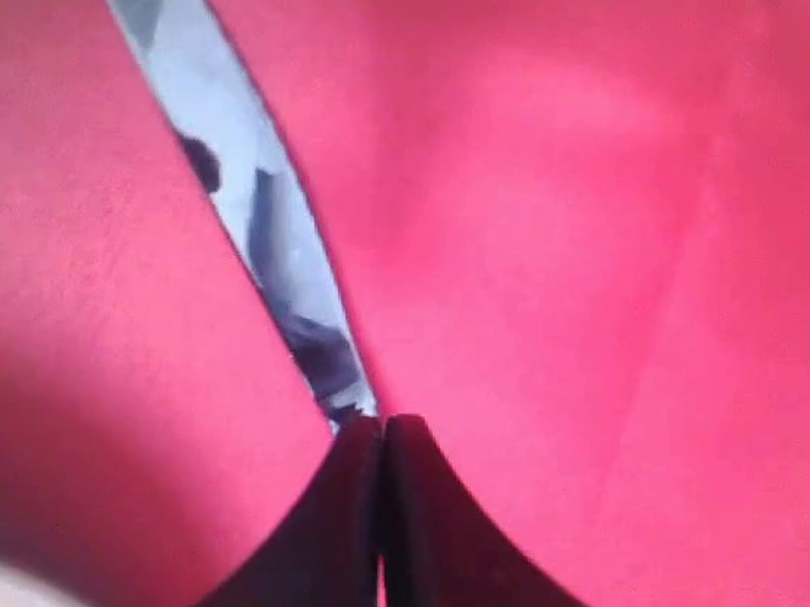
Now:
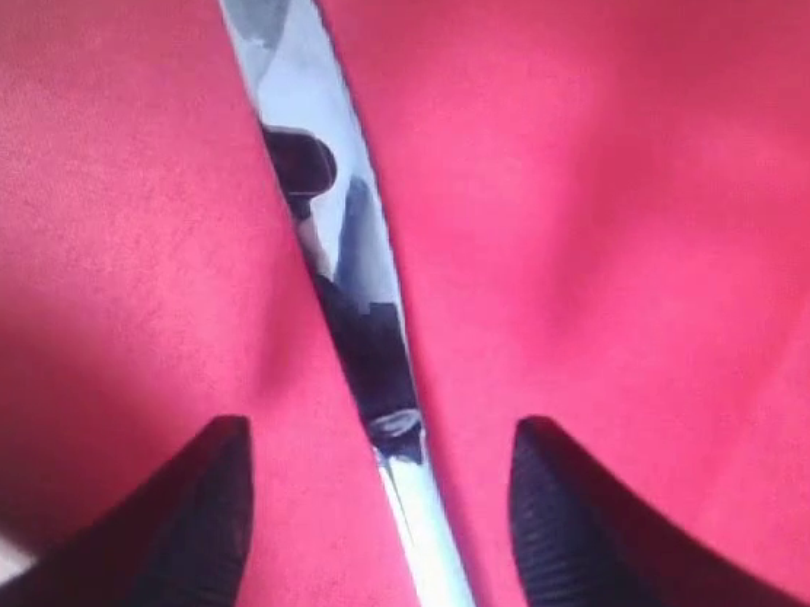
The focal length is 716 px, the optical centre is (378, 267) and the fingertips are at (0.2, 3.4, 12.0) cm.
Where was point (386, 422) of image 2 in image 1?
[338, 397]
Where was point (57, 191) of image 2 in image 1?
out of view
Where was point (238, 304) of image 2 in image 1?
[182, 310]
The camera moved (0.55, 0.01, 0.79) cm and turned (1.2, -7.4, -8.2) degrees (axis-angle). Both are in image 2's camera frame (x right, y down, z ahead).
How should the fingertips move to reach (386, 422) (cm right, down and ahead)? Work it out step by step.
In image 1: (338, 397)
Lens distortion: small
Corrected for the turn = (338, 397) rotated by (-1.2, 7.4, 8.2) degrees = (411, 412)
Parallax in x = 411 - 386 = 25 px
Pixels from centre = 411 - 378 = 33 px
Depth = (focal length * move right - pixels from centre * move ahead) / parallax = (716 * 0.55 - 33 * 0.79) / 25 = (393.8 - 26.07) / 25 = 367.73 / 25 = 14.7 cm
Right of the camera = (x - centre x) * depth / focal length = (386 - 378) * 14.7 / 716 = 0.2 cm
Down from the camera = (y - centre y) * depth / focal length = (422 - 267) * 14.7 / 716 = 3.2 cm
From the fingertips = (right, down, depth) - fingertips = (0.2, 3.2, 14.7) - (0.2, 3.4, 12.0) = (0.0, -0.2, 2.7) cm
Between the fingers? no
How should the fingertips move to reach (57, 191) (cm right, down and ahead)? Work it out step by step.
In image 1: out of view, so can't triangulate
Depth ≈ 12.4 cm
Right of the camera = (x - centre x) * depth / focal length = (57 - 378) * 12.4 / 716 = -5.6 cm
Down from the camera = (y - centre y) * depth / focal length = (191 - 267) * 12.4 / 716 = -1.3 cm
From the fingertips = (right, down, depth) - fingertips = (-5.6, -1.3, 12.4) - (0.2, 3.4, 12.0) = (-5.8, -4.7, 0.4) cm
Between the fingers? no
